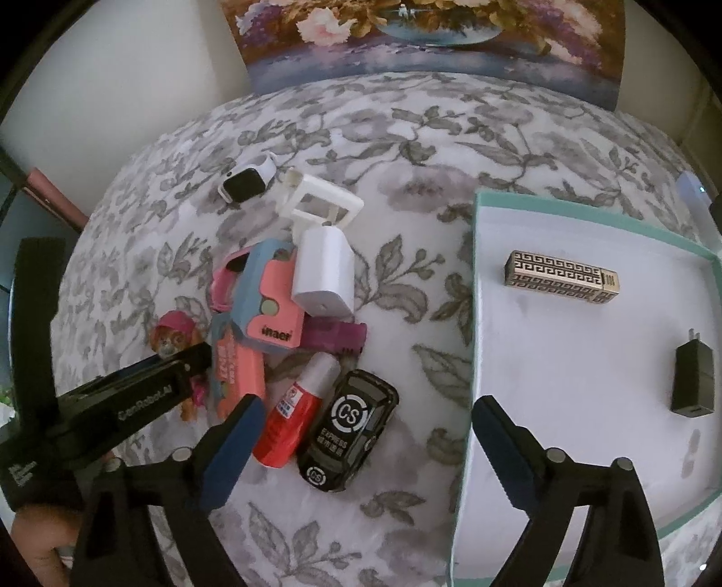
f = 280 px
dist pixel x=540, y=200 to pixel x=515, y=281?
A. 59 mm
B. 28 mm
A
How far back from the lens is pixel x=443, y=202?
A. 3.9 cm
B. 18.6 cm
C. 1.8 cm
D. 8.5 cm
B
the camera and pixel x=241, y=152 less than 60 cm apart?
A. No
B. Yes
B
